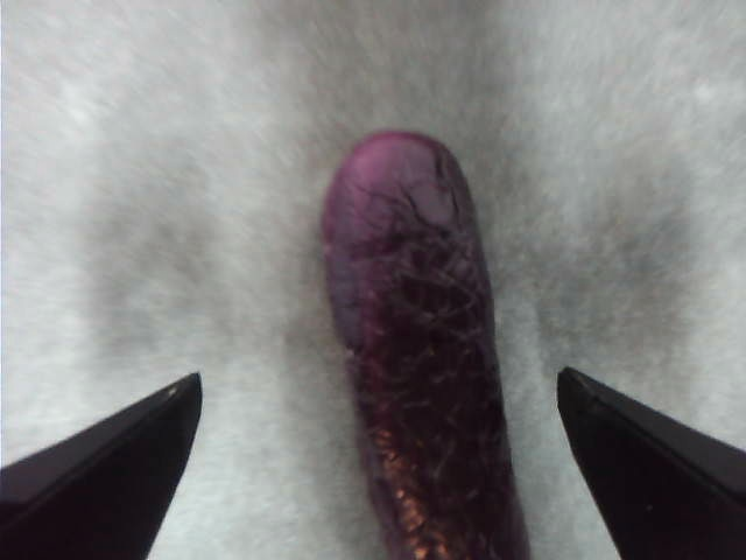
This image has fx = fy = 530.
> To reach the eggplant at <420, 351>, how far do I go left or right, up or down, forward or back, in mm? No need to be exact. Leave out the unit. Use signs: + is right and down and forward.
[9, -12, -3]
